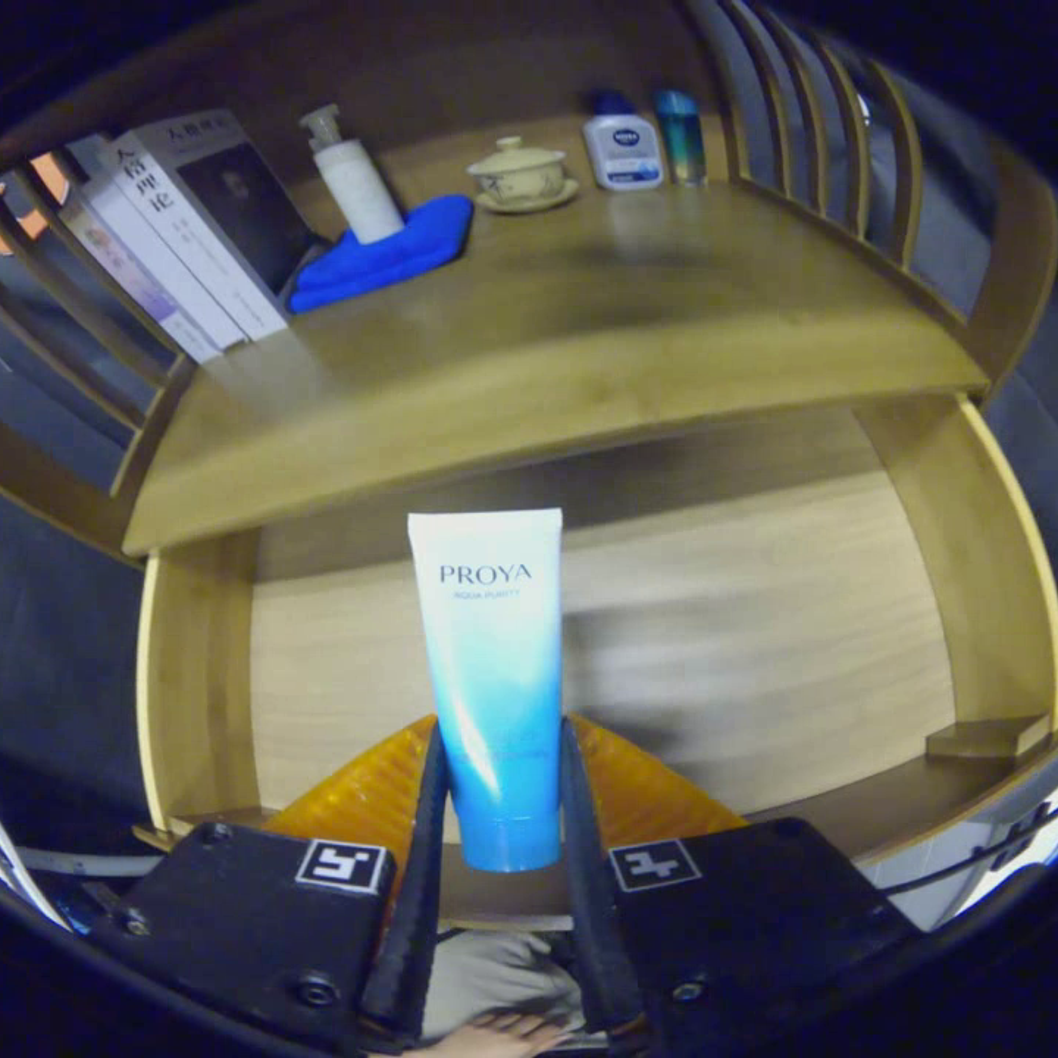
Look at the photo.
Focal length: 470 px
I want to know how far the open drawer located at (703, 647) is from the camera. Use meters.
0.241 m.
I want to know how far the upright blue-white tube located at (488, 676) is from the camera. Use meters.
0.114 m.
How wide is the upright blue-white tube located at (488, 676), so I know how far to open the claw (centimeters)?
3.4 cm.
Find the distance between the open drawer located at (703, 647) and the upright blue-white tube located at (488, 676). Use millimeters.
172 mm.
